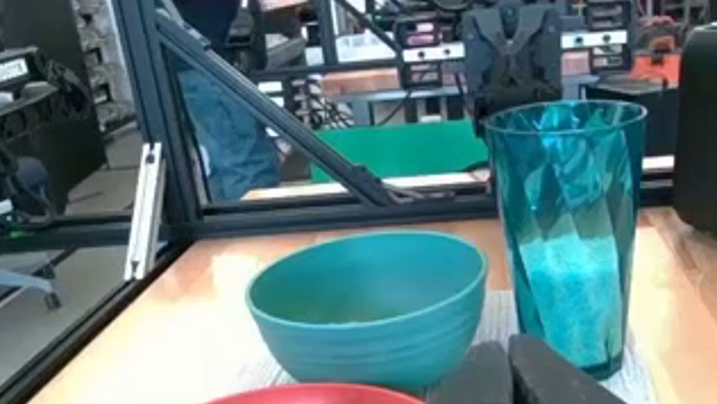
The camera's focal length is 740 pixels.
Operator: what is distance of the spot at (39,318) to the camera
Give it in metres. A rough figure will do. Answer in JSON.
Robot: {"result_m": 3.24}
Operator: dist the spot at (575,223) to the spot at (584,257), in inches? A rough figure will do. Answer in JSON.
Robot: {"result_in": 1}
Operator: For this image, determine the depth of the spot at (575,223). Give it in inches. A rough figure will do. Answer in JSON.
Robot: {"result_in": 16}
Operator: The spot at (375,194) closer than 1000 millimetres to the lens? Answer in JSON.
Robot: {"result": true}
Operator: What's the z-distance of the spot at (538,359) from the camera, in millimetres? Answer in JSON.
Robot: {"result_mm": 95}
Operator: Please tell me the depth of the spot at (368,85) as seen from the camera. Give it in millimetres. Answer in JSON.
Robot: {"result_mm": 2266}
